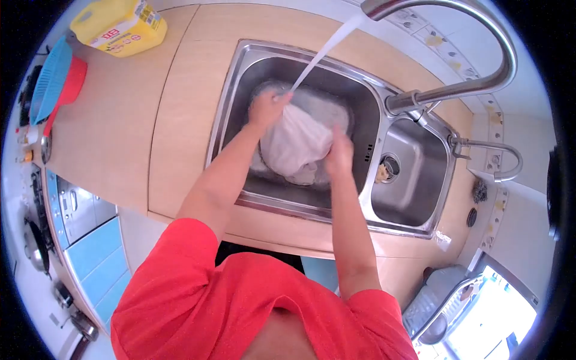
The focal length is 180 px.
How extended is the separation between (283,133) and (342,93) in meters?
0.242

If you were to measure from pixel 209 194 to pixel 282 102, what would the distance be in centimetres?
28.4

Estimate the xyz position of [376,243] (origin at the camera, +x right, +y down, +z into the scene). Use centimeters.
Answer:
(26.9, 14.6, 45.5)

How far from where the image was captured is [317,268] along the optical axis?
934 millimetres

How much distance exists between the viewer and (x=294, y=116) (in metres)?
0.413

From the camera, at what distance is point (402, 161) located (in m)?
0.553

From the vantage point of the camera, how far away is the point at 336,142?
0.382 meters

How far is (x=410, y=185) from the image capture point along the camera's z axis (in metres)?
0.551

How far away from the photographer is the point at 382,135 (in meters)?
0.388

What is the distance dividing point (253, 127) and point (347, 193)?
239 millimetres

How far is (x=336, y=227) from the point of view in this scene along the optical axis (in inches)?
14.08

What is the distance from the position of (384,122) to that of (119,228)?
2.083 meters

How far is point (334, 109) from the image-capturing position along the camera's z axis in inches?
20.02

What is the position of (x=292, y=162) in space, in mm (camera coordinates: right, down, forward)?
(29, -75, 475)

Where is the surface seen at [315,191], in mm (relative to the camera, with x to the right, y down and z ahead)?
(110, 0, 576)

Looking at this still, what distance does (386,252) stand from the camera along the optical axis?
46.1 centimetres
